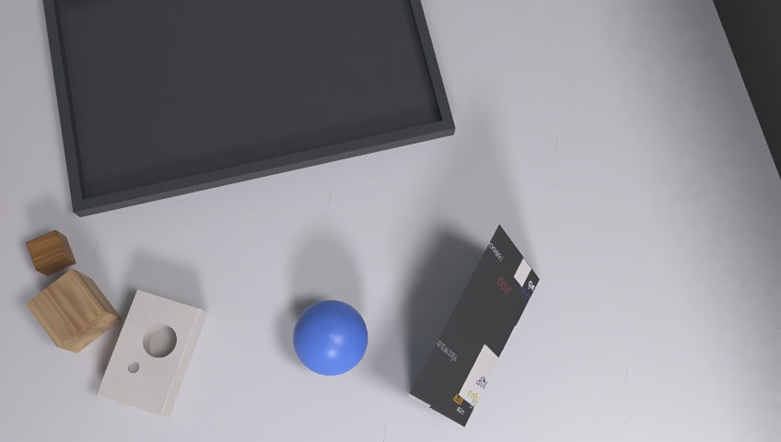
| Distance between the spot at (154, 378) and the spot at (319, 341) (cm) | 11.5 centimetres |
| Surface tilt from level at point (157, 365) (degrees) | 0 deg |
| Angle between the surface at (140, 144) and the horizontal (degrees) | 0 deg |
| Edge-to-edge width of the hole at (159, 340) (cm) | 2.3 centimetres |
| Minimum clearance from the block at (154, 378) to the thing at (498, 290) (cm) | 15.0 centimetres |
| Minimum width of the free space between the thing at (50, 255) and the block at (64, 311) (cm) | 1.6 centimetres |
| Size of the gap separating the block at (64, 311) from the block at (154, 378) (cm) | 1.0 centimetres |
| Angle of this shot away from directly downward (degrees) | 15 deg |
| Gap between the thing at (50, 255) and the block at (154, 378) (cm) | 5.6 centimetres |
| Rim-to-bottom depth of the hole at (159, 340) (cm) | 1.7 centimetres |
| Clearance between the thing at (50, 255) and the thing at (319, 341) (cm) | 16.6 centimetres |
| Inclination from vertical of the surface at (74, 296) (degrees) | 90 deg |
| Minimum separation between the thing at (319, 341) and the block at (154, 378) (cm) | 6.5 centimetres |
